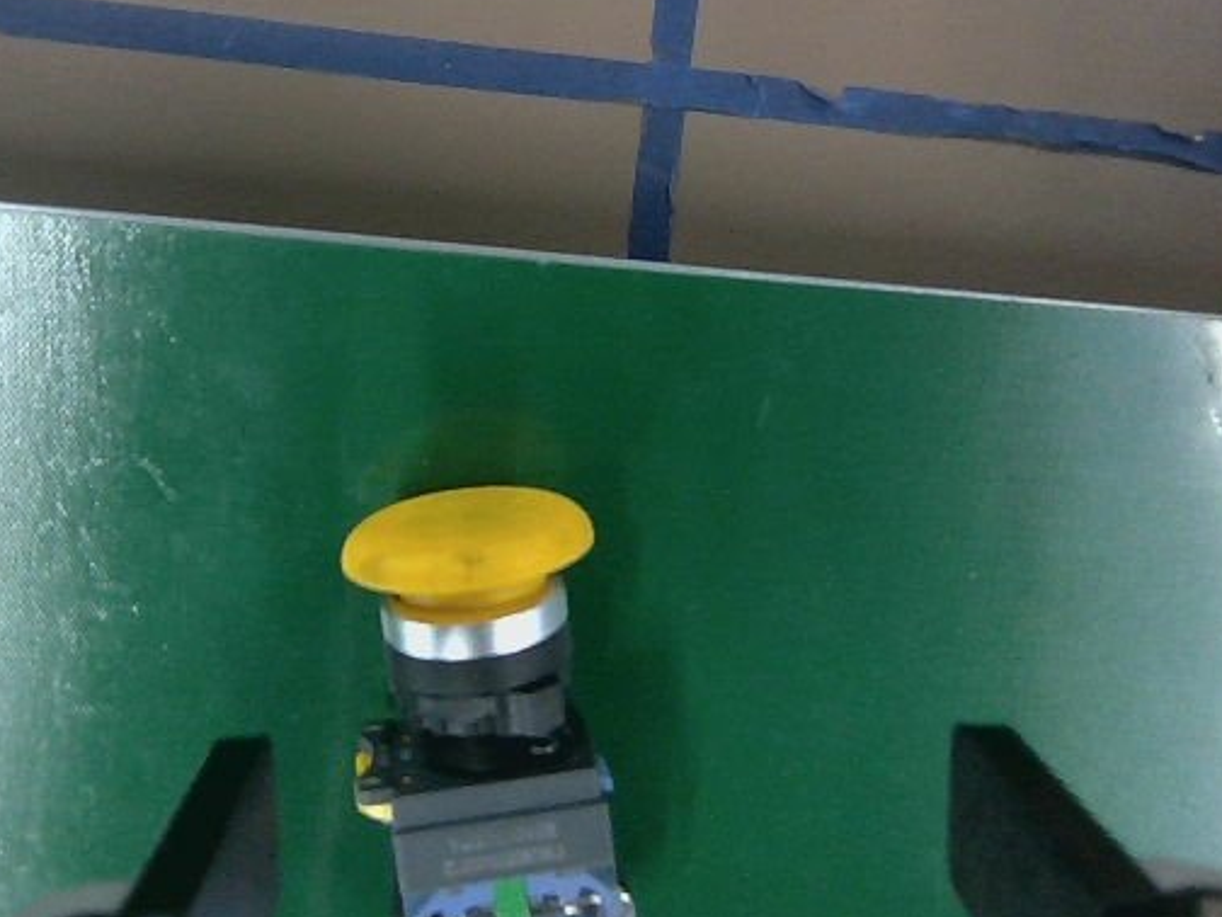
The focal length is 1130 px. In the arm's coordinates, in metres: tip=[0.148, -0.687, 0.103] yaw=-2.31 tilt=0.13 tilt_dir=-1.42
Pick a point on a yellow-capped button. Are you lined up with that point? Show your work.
Yellow-capped button: pixel (471, 554)
Spot straight below the gripper: (584, 707)
Error right in the picture ≈ -0.017 m
Error up in the picture ≈ 0.026 m
Picture right, in the arm's axes = (cos(yaw), sin(yaw)) = (cos(-2.31), sin(-2.31)) = (-0.674, -0.739)
Picture up, in the arm's axes = (-sin(yaw), cos(yaw)) = (0.739, -0.674)
Move = error right × picture right + error up × picture up = -0.017 × (-0.674, -0.739) + 0.026 × (0.739, -0.674) = (0.031, -0.005) m
Goal = tip + move = (0.148, -0.687) + (0.031, -0.005) = (0.179, -0.692) m
Length of the move = √(0.031² + (-0.005)²) = 0.031 m
Lined up (within 0.02 m)? 0.031 ≥ 0.02, so no
